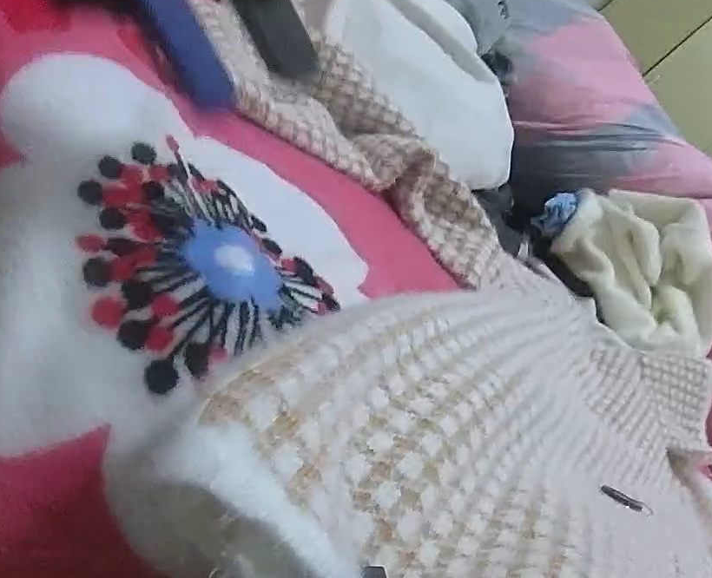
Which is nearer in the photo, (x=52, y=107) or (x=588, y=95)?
(x=52, y=107)

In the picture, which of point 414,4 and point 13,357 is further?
point 414,4

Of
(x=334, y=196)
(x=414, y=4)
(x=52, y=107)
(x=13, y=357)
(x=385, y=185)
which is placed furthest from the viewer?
(x=414, y=4)

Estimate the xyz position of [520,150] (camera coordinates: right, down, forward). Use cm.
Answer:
(21.8, -19.3, 85.1)

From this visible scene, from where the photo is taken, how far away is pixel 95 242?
19.5 cm

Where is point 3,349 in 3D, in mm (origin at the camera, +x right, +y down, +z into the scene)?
(-101, 13, 168)

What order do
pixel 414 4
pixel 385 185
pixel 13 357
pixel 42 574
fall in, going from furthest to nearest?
pixel 414 4
pixel 385 185
pixel 13 357
pixel 42 574

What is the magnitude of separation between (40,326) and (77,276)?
0.79 inches

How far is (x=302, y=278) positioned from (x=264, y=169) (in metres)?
0.091

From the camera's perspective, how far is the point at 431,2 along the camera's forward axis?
64.5 cm

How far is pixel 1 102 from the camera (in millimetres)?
208

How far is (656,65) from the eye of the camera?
7.170ft

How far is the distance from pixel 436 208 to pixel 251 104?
17.8 cm

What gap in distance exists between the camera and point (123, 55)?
0.890 ft

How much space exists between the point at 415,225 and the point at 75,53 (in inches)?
10.76

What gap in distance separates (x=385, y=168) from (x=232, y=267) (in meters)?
0.265

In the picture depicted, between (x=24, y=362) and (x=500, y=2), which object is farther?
(x=500, y=2)

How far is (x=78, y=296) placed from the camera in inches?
7.16

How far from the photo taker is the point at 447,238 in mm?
478

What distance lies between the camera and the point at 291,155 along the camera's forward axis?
0.376 metres

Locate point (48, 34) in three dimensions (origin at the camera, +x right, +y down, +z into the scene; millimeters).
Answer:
(-127, -114, 241)

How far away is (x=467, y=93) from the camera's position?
2.144ft

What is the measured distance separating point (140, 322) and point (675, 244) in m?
0.683
